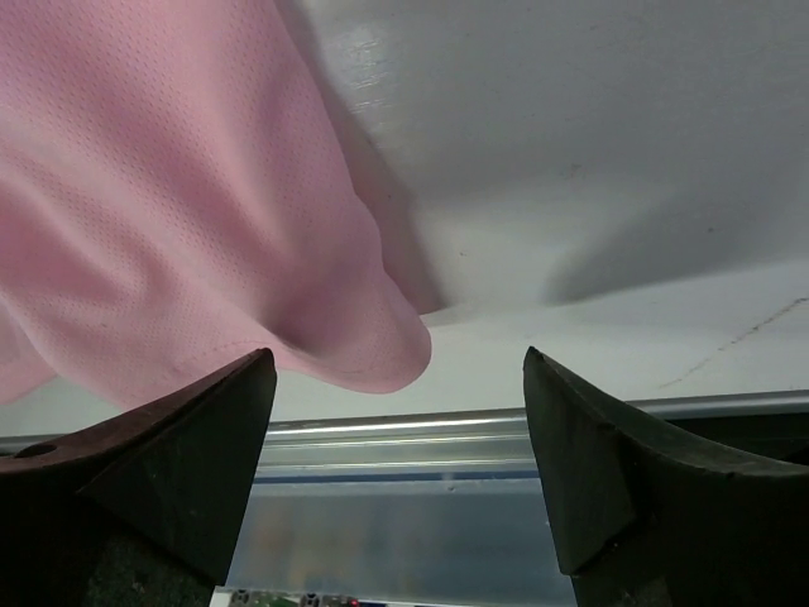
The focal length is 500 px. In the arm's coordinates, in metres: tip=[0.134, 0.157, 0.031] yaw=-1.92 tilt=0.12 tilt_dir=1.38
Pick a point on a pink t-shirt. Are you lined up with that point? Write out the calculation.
Pink t-shirt: at (186, 228)
Where the gripper would land: (404, 319)
Offset right in the image ~ -0.057 m
Offset up in the image ~ 0.037 m
Image right, in the arm's axes = (cos(yaw), sin(yaw)) = (cos(-1.92), sin(-1.92)) = (-0.342, -0.940)
Image up, in the arm's axes = (-sin(yaw), cos(yaw)) = (0.940, -0.342)
Move = offset right * image right + offset up * image up = -0.057 * (-0.342, -0.940) + 0.037 * (0.940, -0.342) = (0.054, 0.041) m
Target = tip + move = (0.134, 0.157) + (0.054, 0.041) = (0.188, 0.198) m
Length of the move = sqrt(0.054**2 + 0.041**2) = 0.068 m
Lined up (within 0.02 m)? 0.068 >= 0.02, so no
